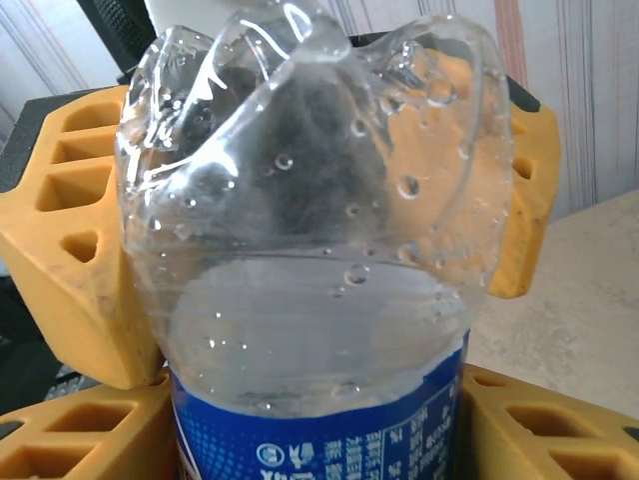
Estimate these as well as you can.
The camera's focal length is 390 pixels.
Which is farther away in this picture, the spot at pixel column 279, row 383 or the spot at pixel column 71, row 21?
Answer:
the spot at pixel column 71, row 21
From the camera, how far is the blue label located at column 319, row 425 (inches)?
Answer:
roughly 2.2 inches
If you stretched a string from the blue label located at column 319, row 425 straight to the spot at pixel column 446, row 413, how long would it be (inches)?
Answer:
roughly 0.9 inches
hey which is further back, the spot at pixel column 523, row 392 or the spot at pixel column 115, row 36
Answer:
the spot at pixel column 115, row 36
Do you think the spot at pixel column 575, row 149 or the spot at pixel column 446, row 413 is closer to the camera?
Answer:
the spot at pixel column 446, row 413
